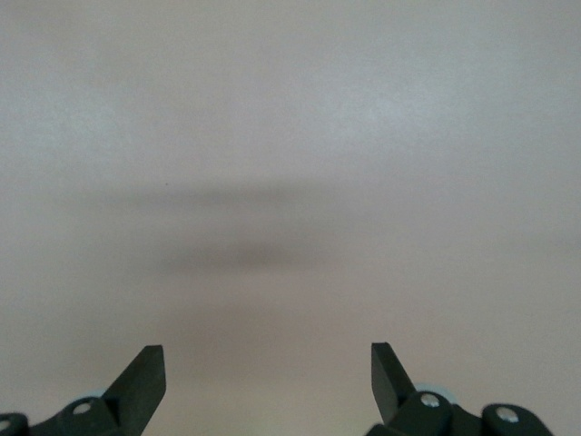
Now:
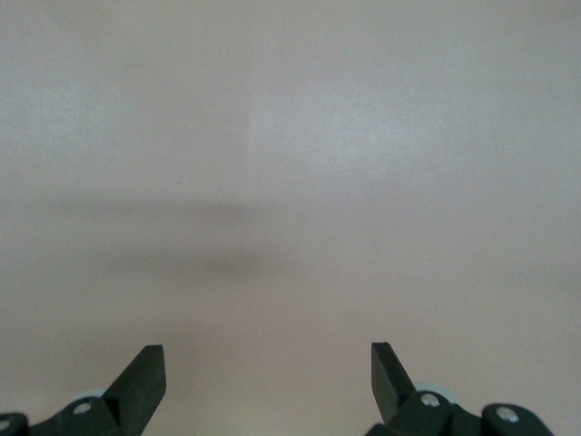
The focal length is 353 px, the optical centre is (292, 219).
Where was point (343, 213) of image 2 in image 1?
[345, 203]
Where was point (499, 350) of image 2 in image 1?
[536, 342]
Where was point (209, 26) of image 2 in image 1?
[179, 11]
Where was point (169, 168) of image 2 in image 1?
[155, 170]
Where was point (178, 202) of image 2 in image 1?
[168, 204]
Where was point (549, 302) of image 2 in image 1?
out of view
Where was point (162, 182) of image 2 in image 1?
[151, 184]
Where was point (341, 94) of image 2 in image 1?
[331, 70]
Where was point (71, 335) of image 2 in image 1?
[81, 345]
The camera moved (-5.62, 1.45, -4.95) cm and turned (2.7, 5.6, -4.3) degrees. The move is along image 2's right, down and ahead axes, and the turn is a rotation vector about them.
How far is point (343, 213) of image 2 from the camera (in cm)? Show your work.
Match in image 1: (345, 203)
Lens distortion: small
Corrected for the turn = (345, 203) rotated by (-2.7, -5.6, 4.3) degrees = (311, 222)
Parallax in x = 311 - 343 = -32 px
Pixels from centre = 311 - 292 = 19 px
Depth = (focal length · move right - pixels from centre · move ahead) / parallax = (353 · (-5.62) - 19 · (-4.95)) / (-32) = (-1983.86 - (-94.05)) / (-32) = -1889.81 / (-32) = 59.1 cm
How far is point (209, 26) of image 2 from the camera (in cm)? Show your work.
Match in image 1: (179, 11)
Lens distortion: small
Corrected for the turn = (179, 11) rotated by (-2.7, -5.6, 4.3) degrees = (159, 17)
Parallax in x = 159 - 209 = -50 px
Pixels from centre = 159 - 292 = -133 px
Depth = (focal length · move right - pixels from centre · move ahead) / parallax = (353 · (-5.62) - (-133) · (-4.95)) / (-50) = (-1983.86 - 658.35) / (-50) = -2642.21 / (-50) = 52.8 cm
